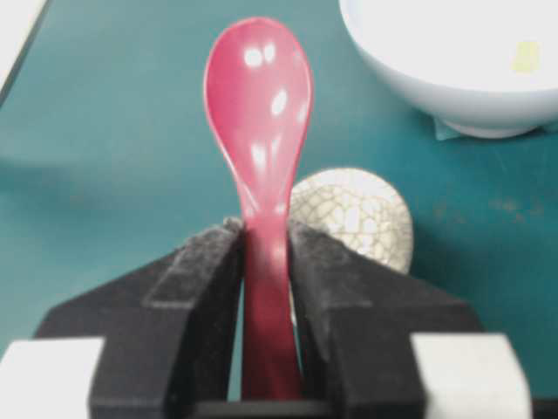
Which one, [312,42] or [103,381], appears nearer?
[103,381]

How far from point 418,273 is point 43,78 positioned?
0.317m

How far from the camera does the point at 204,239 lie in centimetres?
13.6

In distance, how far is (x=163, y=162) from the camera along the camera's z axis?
336mm

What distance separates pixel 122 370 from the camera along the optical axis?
0.072 meters

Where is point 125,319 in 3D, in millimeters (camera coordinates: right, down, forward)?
(-22, 15, 84)

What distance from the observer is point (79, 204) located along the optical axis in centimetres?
32.9

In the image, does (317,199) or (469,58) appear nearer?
(317,199)

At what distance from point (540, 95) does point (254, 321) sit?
14.8 cm

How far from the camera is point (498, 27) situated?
32.0 cm

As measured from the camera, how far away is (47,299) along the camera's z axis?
0.291 m

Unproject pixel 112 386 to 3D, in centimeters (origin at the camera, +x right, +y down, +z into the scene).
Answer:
(-2.0, 2.1, 6.9)

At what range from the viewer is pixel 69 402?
0.221 ft

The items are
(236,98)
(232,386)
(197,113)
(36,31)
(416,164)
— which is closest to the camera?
(236,98)

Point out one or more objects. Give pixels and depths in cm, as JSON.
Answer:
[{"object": "dish", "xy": [353, 212], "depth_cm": 25.3}, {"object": "spoon", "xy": [259, 105], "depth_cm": 18.4}]

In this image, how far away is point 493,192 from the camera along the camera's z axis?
273 millimetres

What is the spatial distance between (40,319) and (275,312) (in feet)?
0.578

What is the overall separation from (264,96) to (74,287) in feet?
0.542
